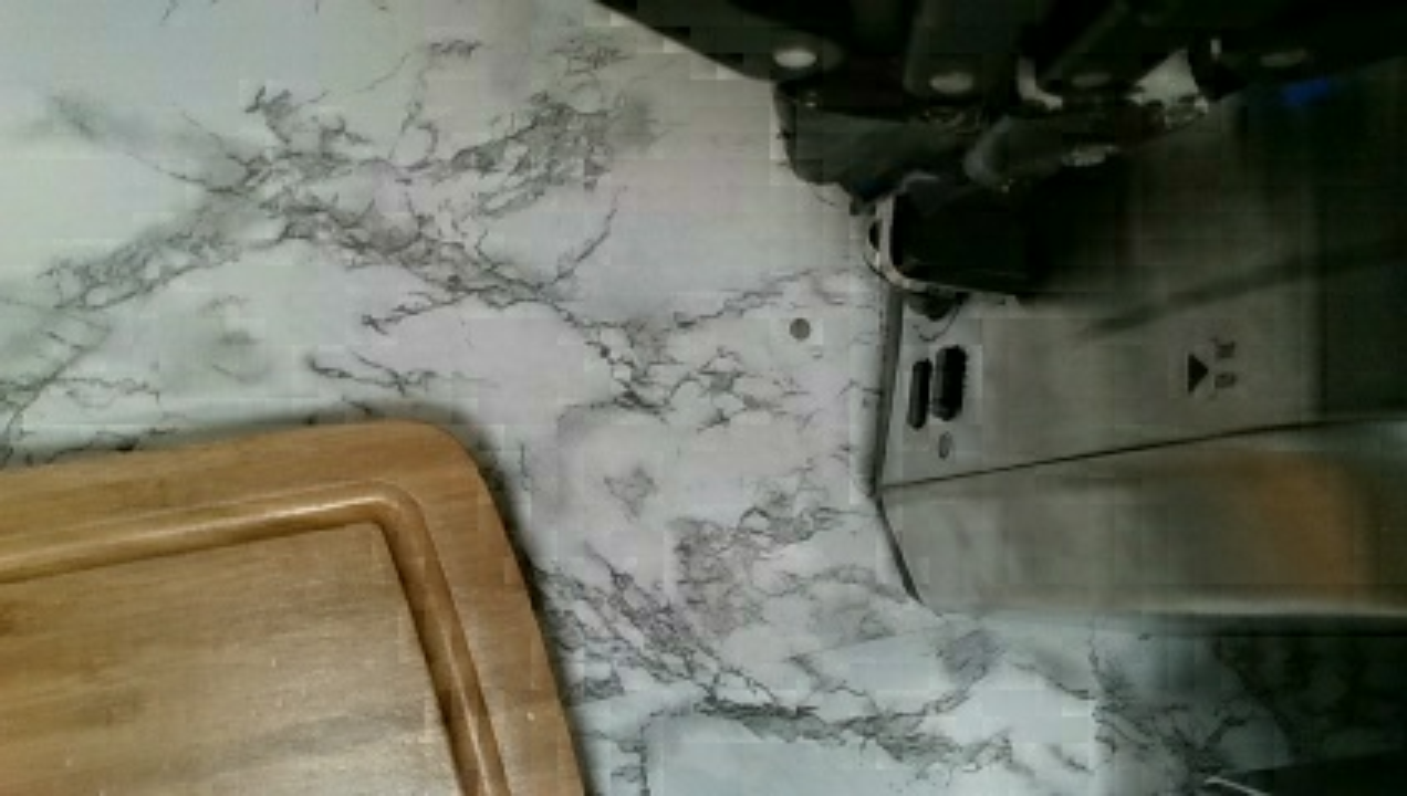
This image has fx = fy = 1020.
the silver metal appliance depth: 14.2 cm
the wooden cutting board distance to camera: 23.1 cm
